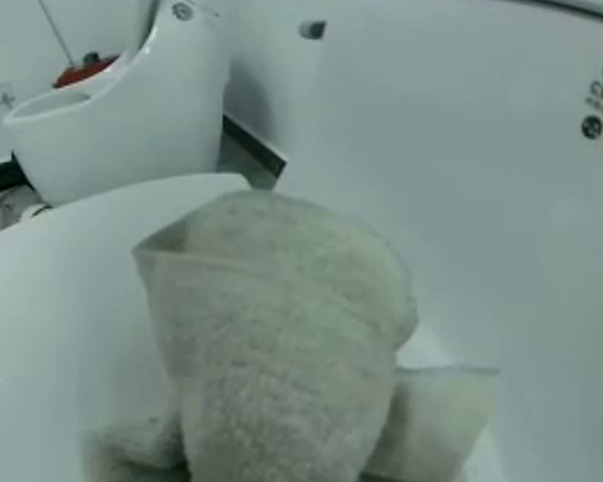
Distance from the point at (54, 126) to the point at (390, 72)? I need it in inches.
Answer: ~34.2in
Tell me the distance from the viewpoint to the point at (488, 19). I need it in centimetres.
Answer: ~16.7cm
